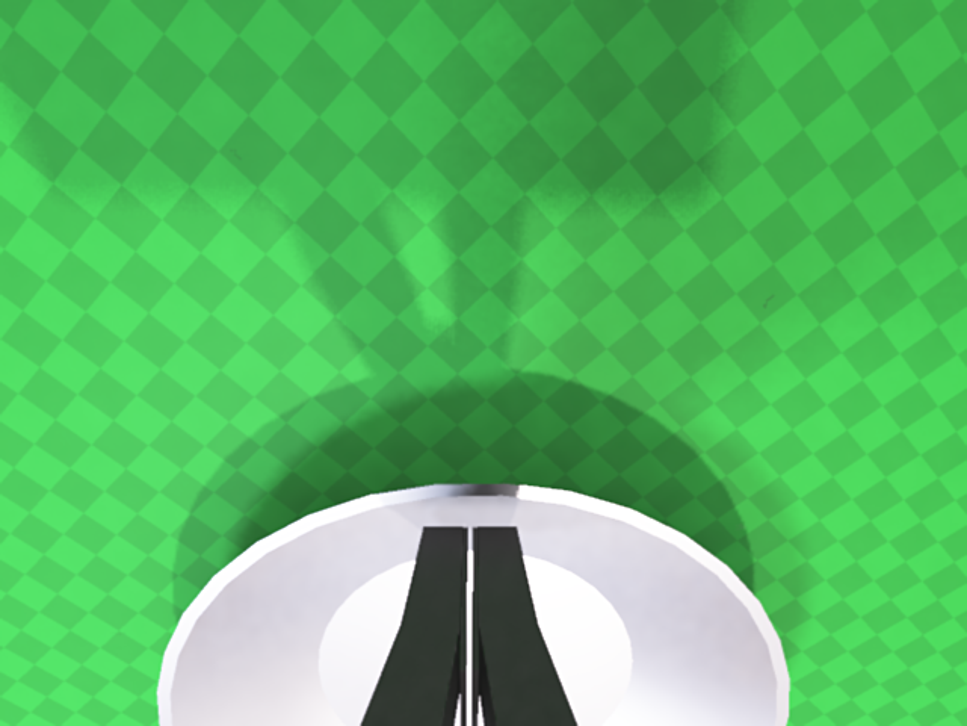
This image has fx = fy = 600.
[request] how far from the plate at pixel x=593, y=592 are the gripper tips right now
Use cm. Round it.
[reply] 5
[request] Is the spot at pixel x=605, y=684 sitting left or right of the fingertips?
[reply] right
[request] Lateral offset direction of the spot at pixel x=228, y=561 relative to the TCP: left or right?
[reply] left
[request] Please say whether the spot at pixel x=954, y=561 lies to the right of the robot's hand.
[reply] yes
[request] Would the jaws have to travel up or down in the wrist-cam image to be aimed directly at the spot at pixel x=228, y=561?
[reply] down
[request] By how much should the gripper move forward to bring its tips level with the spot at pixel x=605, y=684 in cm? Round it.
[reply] 2
